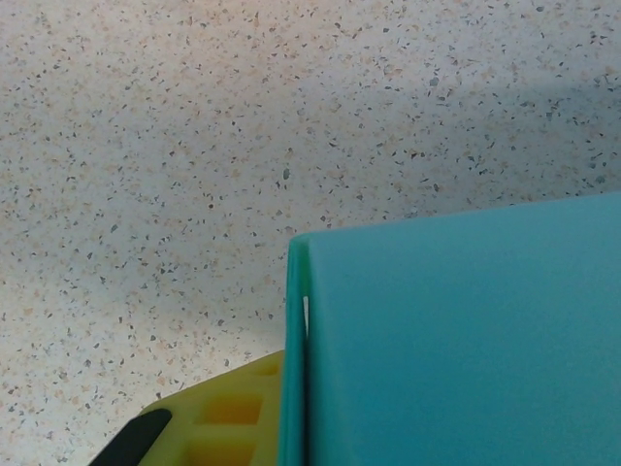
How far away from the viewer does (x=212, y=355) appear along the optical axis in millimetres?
175

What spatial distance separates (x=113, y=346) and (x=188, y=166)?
9.7cm

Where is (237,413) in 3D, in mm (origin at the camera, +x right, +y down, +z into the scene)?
(-14, 34, 71)

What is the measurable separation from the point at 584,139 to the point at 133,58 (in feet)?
0.783

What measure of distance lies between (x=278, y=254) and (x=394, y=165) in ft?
0.227

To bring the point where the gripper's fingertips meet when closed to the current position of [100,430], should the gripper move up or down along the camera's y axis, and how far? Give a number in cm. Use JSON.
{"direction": "down", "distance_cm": 5.9}

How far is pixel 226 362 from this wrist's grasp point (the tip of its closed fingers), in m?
0.093

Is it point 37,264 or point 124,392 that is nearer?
point 124,392

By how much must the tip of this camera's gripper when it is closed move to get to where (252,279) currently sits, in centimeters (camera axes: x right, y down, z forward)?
(-2.9, -1.2, 8.6)

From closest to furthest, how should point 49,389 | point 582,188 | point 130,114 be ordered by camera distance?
point 582,188 < point 49,389 < point 130,114

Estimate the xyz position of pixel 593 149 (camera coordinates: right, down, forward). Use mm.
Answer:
(126, -37, 166)

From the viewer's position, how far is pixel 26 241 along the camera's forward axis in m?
0.204

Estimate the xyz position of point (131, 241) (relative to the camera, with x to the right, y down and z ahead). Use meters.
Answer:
(-0.092, 0.005, 0.193)

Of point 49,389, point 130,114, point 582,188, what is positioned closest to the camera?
point 582,188

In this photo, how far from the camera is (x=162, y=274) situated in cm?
18.7

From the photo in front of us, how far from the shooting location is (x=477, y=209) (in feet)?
0.554

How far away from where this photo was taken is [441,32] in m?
0.189

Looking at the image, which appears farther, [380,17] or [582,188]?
[380,17]

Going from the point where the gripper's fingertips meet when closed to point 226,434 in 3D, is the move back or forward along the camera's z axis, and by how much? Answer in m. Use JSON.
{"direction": "back", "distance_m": 0.037}

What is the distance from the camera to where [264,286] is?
6.98 inches

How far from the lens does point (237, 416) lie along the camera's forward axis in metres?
0.071

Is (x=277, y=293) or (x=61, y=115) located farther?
(x=61, y=115)

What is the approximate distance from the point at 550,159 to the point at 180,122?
183 millimetres

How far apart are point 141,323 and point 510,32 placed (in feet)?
0.756

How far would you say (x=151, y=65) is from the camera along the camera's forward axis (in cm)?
21.4

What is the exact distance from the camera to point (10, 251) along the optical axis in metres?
0.204

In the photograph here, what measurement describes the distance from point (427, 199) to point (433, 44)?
8.1 cm
